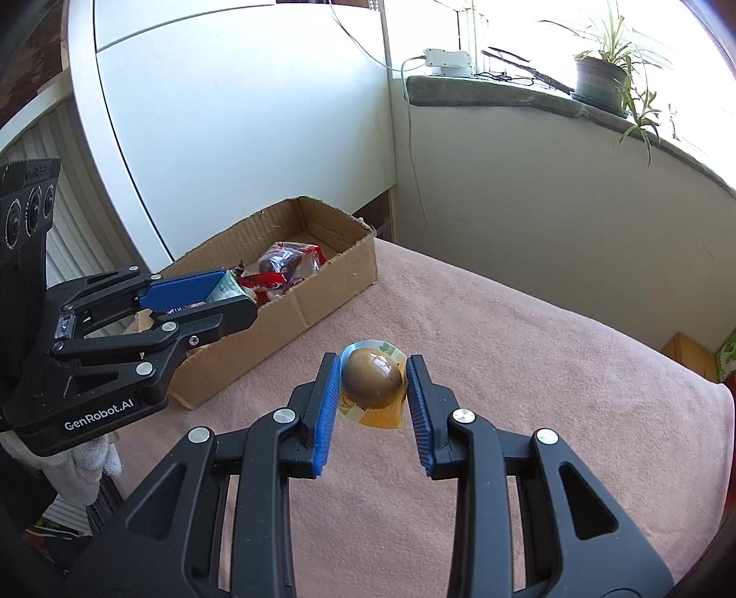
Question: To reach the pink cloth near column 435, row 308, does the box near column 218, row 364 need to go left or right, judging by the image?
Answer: right

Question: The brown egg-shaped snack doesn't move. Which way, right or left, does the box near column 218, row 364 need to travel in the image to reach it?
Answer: right

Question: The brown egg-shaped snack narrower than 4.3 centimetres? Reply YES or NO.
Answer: YES

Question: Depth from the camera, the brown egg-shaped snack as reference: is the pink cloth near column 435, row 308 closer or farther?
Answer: farther

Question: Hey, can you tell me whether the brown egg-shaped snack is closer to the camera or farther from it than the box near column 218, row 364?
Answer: closer

